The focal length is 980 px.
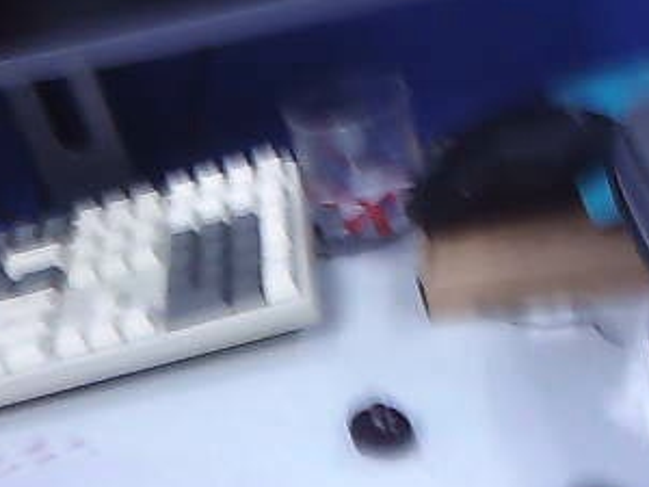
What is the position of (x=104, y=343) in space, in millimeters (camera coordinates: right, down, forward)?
(-120, 54, 541)

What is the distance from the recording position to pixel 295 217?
0.583m

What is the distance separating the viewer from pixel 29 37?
0.522 m

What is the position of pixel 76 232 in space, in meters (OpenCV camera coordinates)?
(-0.156, -0.007, 0.618)

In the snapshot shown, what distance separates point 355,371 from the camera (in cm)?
52.4

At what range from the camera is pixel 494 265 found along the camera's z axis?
0.530m

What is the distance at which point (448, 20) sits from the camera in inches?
24.70

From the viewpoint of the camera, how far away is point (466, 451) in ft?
1.489

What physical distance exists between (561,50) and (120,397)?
13.71 inches

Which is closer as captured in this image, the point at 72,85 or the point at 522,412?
the point at 522,412

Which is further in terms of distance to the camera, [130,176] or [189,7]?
[130,176]

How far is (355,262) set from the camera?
0.616 meters

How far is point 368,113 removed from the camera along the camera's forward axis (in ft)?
1.907

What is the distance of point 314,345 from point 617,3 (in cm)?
28.6

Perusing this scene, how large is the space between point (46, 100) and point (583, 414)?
0.395 m

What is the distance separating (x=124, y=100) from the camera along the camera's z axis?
25.88 inches

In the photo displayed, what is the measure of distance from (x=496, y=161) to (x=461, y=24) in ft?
0.475

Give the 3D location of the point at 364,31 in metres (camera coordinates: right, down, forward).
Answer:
(0.026, -0.139, 0.638)

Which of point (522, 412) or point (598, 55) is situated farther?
point (598, 55)

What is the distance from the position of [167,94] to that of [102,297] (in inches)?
6.57

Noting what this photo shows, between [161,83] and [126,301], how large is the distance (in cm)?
17.3
